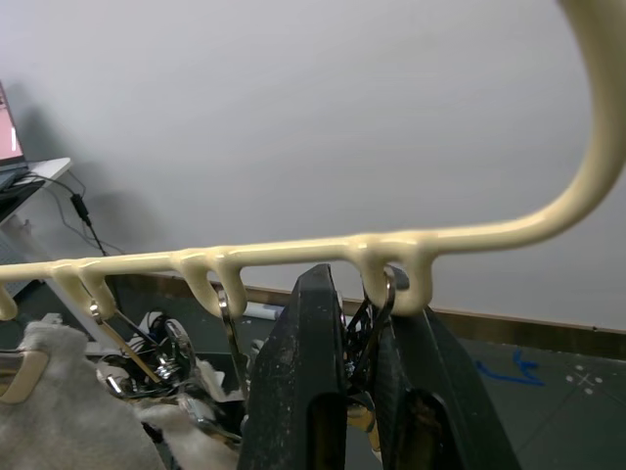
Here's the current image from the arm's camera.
What distance is there between point (213, 308) and the silver clip at (390, 292)? Tell me briefly.
Answer:
Best guess: 4.2 cm.
What's the z-distance of the silver clip at (390, 292) from the camera? Tell me briefly.
Answer:
Approximately 7.4 cm.
Tell me by how much point (213, 308) is farther from the camera than point (292, 347). Tell me briefly.
Answer:
Around 2.4 cm, I think.
what is distance between point (392, 258) and point (294, 353)
Tell me briefly.
Answer:
Around 2.4 cm.
what's the real distance point (402, 300) to point (577, 184)
Tell me briefly.
Answer:
Looks like 3.6 cm.
How far is point (429, 324) away from point (292, 347)? Tell me briefly.
Answer:
Approximately 2.6 cm.
What's the distance from my viewpoint to point (429, 324)? Answer in a sentence.
Answer:
Point (429, 324) sits about 7.3 cm away.
